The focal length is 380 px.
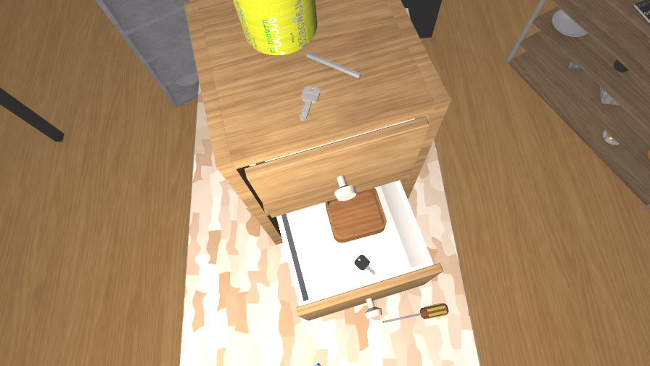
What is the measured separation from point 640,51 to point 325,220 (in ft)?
4.782

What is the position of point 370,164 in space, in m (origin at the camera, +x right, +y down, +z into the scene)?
(0.056, -0.023, 0.475)

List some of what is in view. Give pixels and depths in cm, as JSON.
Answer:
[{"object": "key", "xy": [363, 263], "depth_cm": 68.1}, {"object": "tray", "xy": [356, 216], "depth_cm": 71.4}]

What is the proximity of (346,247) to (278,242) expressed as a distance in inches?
5.07

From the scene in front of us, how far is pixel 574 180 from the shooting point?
5.458 feet

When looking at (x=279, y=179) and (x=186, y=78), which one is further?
(x=186, y=78)

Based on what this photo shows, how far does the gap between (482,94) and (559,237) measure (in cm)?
73.7

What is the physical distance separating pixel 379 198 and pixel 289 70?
1.100 ft

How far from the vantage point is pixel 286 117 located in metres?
0.414

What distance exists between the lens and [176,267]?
1.616m

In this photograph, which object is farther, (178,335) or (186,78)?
(186,78)

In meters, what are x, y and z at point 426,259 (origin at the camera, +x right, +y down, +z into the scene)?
(0.150, 0.113, 0.563)

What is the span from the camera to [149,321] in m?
1.540

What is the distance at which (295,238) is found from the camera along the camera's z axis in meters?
0.708

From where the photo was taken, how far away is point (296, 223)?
71.9 centimetres

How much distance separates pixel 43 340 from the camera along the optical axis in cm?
153.4

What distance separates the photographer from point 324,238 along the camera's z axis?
2.314 feet

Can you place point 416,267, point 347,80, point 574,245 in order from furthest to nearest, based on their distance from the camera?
point 574,245 → point 416,267 → point 347,80
